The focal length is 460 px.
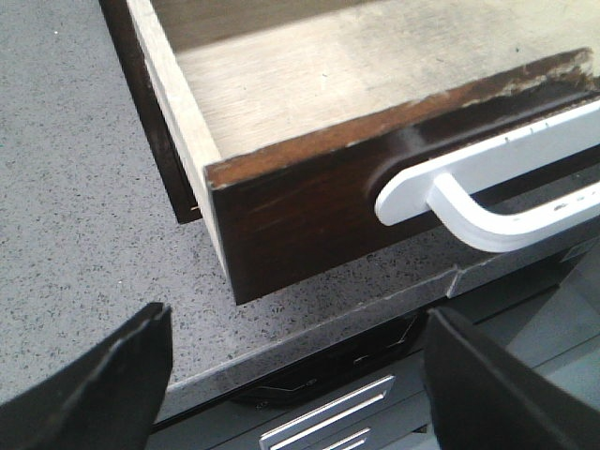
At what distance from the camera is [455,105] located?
148 millimetres

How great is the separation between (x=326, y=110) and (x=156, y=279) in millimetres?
165

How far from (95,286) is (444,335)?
0.278 meters

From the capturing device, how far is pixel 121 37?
230mm

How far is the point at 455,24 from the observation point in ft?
1.038

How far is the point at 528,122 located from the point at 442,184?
0.041 metres

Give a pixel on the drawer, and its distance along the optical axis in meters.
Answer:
(309,201), 0.151 meters

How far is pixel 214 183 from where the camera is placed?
130 millimetres

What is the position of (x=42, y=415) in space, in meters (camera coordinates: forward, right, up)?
(0.066, -0.037, -0.030)

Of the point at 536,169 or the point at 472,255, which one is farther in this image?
the point at 472,255

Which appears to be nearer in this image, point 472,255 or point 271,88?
point 271,88

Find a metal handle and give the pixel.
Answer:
(328, 423)

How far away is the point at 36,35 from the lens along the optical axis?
503mm

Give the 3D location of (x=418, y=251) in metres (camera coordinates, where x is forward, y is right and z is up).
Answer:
(0.334, 0.085, -0.033)

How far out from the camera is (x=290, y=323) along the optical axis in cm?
30.1

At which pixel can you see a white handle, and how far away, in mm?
[471,219], 150 mm

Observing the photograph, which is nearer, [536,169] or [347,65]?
[536,169]

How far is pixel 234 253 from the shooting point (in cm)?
15.8

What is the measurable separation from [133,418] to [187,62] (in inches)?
9.41

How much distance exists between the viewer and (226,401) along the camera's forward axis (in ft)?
1.030
